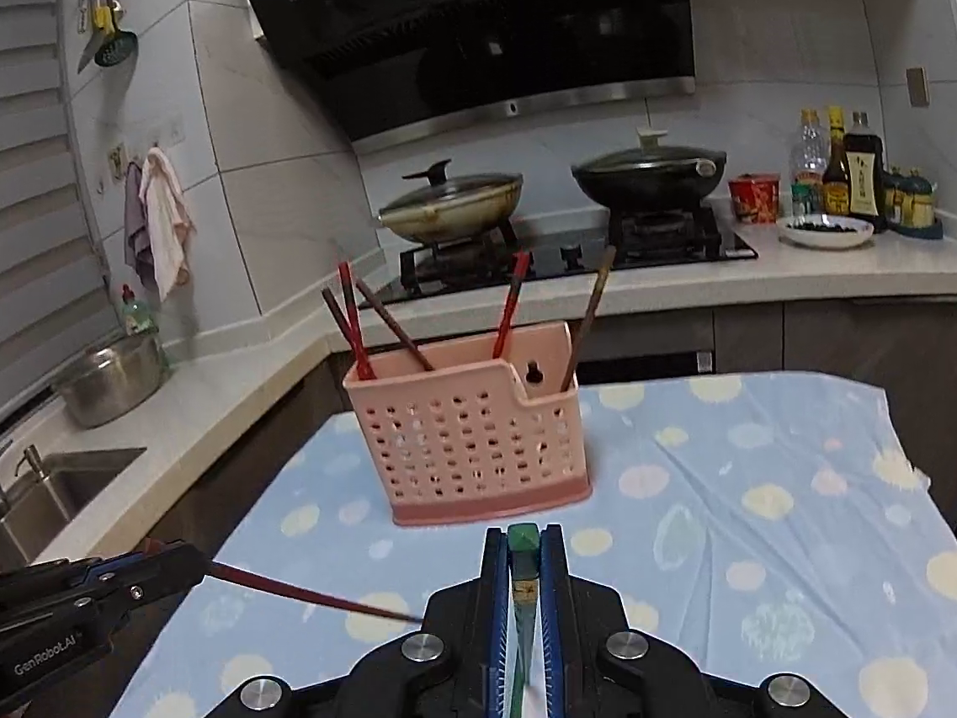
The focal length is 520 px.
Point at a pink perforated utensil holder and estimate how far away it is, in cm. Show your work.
Pixel: (478, 438)
Opposite edges: (369, 446), (578, 411)
Span in the image = √((578 - 369)² + (446 - 411)²) = 212 px
Real span ≈ 17.7 cm
Depth = focal length · real span / span in the image = 520 · 17.7 / 212 = 43.4 cm
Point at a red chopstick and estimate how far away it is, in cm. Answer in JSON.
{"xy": [347, 282], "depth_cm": 42.0}
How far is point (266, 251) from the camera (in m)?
0.925
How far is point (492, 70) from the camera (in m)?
1.022
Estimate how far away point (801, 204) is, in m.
1.010
